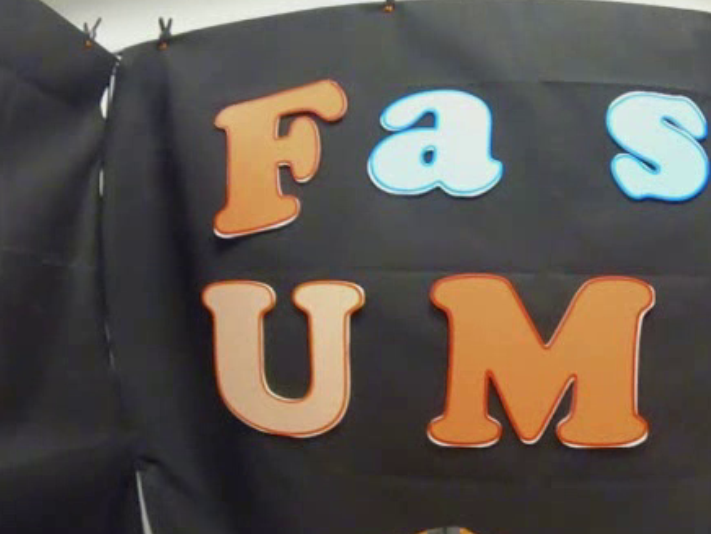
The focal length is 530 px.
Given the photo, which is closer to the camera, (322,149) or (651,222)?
(651,222)

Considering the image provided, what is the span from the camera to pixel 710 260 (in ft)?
2.403

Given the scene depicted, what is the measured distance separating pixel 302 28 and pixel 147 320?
2.530 feet

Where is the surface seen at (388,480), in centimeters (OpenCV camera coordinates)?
(4.8, 41.5, 82.4)

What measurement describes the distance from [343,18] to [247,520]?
47.91 inches

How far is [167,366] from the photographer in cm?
101.2

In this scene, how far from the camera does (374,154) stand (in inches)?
36.58

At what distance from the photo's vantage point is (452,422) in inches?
31.25

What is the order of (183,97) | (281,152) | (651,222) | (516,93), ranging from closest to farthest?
1. (651,222)
2. (516,93)
3. (281,152)
4. (183,97)

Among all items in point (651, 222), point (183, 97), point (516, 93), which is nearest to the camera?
point (651, 222)

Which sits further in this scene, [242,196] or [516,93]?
[242,196]

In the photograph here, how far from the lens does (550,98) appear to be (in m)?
0.860

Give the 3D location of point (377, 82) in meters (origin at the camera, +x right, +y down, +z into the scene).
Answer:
(0.032, -0.409, 0.961)

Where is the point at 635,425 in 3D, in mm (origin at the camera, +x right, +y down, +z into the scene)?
(448, 288, 718)

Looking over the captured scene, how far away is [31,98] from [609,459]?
1.317 m

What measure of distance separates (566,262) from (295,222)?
1.583 feet

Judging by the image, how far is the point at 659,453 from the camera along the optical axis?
700 millimetres

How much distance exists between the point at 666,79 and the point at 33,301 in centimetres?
126.9

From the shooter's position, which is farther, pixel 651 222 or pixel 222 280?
pixel 222 280

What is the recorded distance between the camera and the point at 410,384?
829mm

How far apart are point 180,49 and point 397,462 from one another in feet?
3.691

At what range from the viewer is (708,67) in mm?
791

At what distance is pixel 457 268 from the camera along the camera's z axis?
33.14 inches
